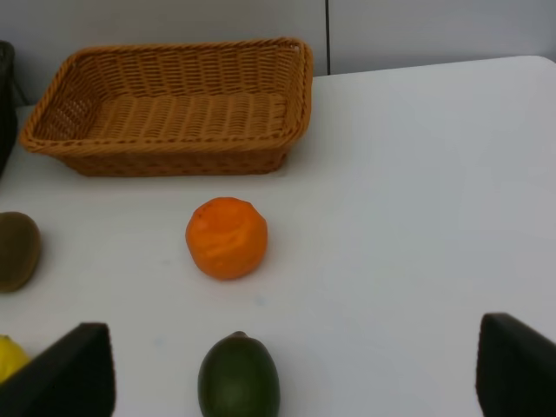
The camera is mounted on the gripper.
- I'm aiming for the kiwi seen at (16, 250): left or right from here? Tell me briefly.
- Left, judging by the image.
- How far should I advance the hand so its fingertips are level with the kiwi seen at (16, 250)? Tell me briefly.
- About 31.8 cm along the axis.
